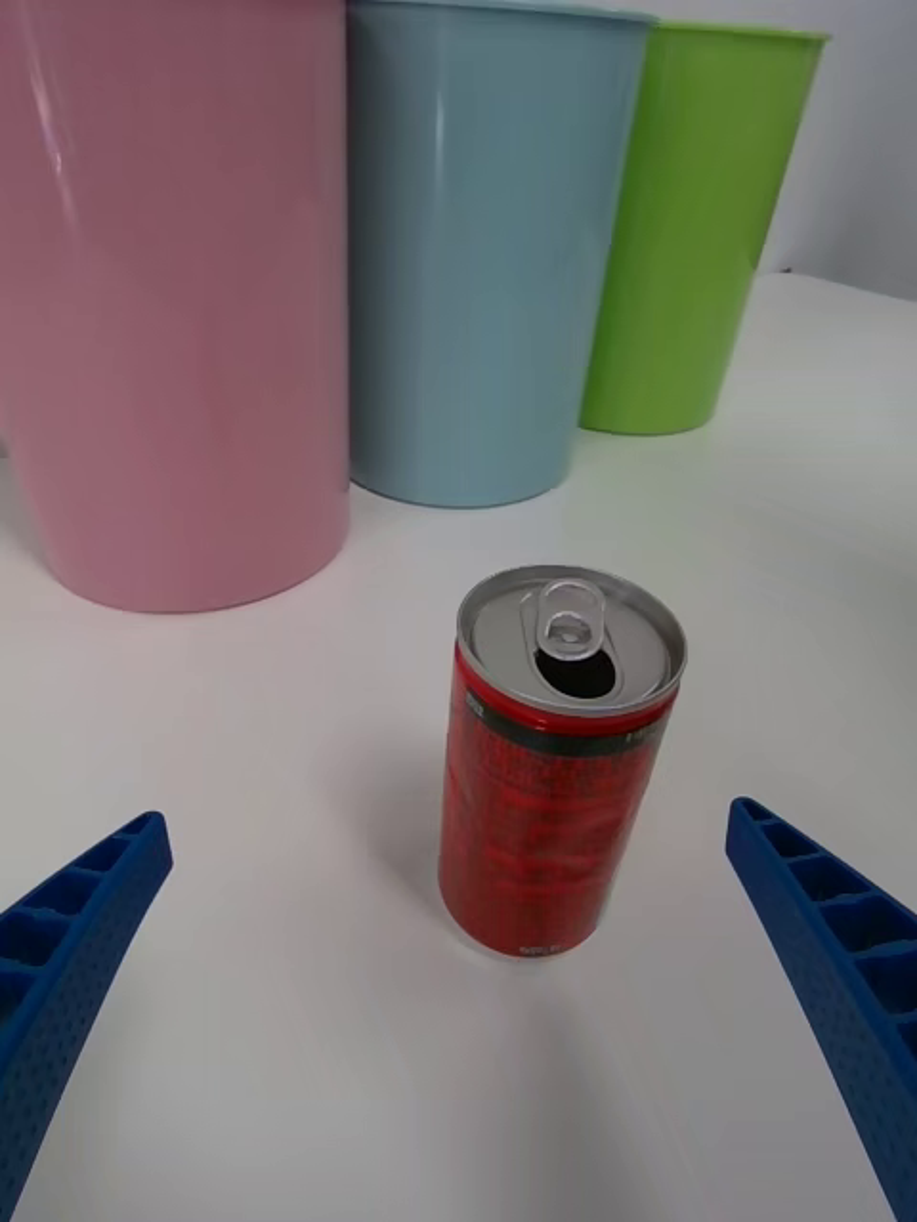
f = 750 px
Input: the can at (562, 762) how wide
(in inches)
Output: 2.0 in
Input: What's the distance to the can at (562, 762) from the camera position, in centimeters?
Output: 16.2 cm
